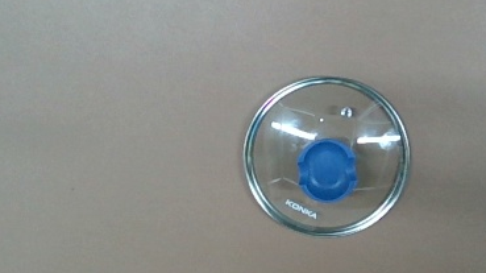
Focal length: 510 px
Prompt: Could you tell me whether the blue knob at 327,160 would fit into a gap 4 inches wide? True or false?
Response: True

